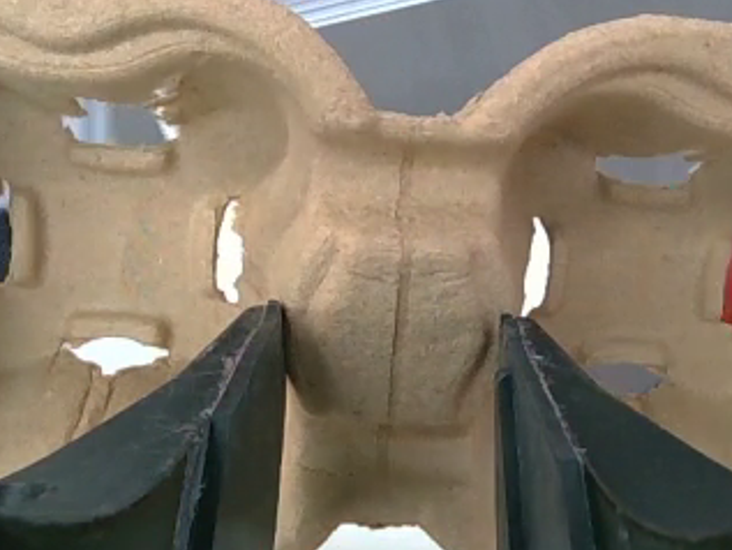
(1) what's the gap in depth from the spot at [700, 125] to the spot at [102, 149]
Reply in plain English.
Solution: About 3.2 centimetres further away.
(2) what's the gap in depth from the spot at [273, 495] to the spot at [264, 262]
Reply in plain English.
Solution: About 4.5 centimetres further away.
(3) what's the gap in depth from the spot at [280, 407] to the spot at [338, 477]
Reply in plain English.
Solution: About 2.6 centimetres further away.
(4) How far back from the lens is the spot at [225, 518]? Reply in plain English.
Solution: That's 9.0 centimetres.
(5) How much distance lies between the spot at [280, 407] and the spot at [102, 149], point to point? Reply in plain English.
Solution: ~7.3 centimetres
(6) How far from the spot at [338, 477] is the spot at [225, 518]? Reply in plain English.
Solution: About 6.8 centimetres.
